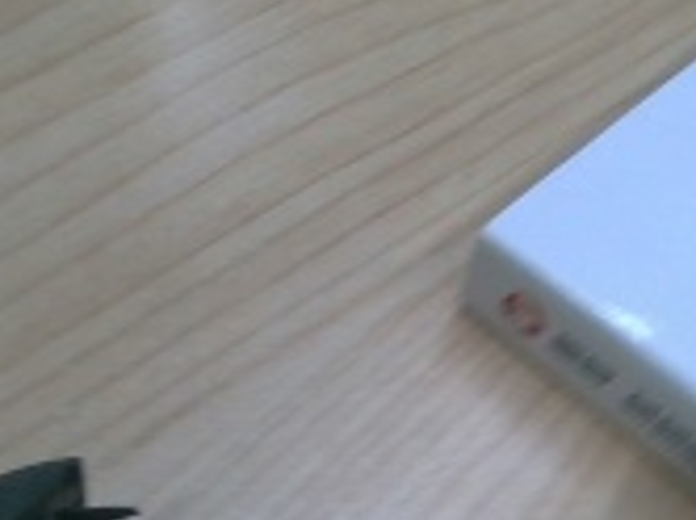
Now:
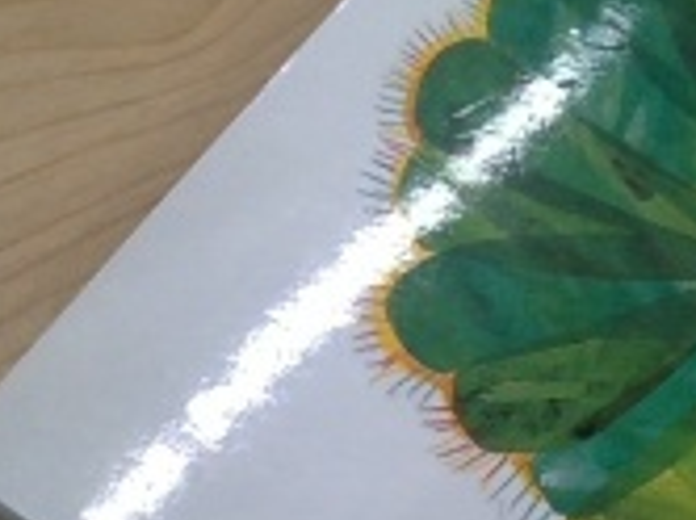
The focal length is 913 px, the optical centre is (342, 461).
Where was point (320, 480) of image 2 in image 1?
out of view
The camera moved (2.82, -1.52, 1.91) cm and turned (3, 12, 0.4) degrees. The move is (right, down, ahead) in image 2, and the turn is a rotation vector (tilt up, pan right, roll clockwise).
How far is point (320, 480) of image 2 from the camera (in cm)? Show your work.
In image 1: out of view, so can't triangulate
Depth by eye ~ 8.9 cm
